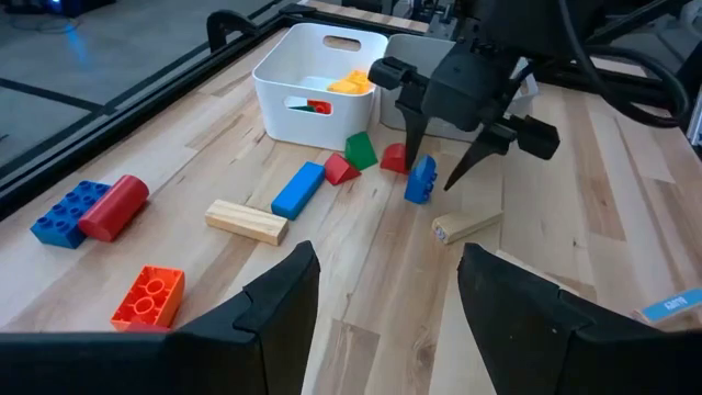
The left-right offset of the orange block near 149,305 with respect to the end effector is 16.2 centimetres to the left.
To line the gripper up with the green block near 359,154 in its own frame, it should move 0.6 centimetres to the left and 3.6 centimetres down.
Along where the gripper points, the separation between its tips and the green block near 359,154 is 31.5 centimetres.
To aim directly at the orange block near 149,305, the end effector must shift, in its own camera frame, down.
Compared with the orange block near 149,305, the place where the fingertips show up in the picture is higher.
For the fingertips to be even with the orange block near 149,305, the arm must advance 12.2 centimetres.
